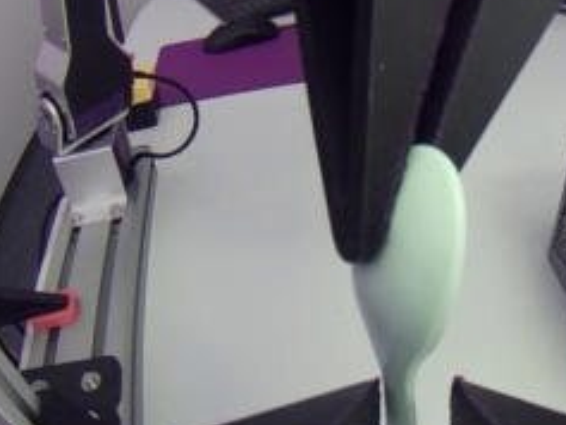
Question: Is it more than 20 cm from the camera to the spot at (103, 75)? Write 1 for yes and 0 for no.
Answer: 1

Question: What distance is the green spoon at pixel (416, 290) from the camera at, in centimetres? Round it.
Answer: 8 cm

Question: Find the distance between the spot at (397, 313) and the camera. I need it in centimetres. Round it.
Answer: 9 cm

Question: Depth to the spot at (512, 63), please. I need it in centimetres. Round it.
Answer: 8 cm

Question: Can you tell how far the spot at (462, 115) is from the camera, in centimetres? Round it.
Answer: 8 cm

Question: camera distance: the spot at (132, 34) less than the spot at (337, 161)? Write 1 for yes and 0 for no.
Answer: 0

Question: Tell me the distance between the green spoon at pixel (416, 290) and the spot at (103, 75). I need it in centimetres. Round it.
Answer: 40 cm

